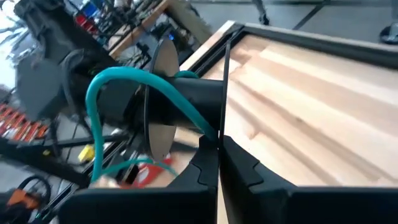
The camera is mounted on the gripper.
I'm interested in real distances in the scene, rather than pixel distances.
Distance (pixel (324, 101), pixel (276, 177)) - 34.4 cm
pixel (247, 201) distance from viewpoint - 6.0 cm
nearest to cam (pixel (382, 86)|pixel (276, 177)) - pixel (276, 177)
